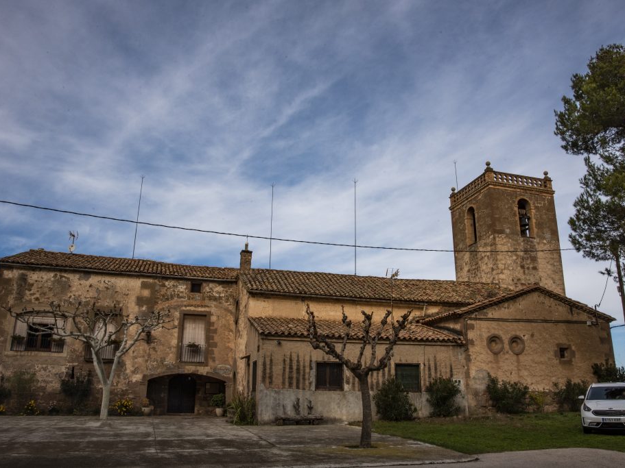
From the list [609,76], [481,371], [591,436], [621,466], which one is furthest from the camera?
[481,371]

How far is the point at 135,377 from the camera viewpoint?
73.5 ft

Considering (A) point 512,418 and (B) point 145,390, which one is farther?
(B) point 145,390

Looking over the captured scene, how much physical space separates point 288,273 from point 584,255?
13216mm

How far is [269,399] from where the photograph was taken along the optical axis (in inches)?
710

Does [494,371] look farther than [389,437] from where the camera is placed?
Yes

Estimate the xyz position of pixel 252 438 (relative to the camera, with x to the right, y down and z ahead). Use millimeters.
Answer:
(-1607, 5464, 13337)

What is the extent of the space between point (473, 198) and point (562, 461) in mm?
22486

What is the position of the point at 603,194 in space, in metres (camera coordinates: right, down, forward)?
(9.37, -1.28, 16.07)

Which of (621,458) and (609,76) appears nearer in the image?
(621,458)

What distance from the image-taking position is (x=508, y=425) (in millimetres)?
16366

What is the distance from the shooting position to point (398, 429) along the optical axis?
1542cm

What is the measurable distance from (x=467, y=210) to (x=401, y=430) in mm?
18767

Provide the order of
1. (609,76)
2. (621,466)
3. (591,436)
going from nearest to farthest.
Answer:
1. (621,466)
2. (591,436)
3. (609,76)

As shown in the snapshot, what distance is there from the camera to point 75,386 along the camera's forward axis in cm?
2164

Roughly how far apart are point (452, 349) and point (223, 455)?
41.5ft

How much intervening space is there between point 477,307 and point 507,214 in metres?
9.63

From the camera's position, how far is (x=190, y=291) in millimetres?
24381

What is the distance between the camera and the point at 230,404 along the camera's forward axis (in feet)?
71.6

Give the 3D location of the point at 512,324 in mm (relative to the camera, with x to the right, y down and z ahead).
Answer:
(8531, 3873, 21337)

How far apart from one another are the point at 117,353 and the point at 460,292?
16.5 m

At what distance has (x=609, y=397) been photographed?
1400cm

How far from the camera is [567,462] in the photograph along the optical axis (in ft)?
30.4
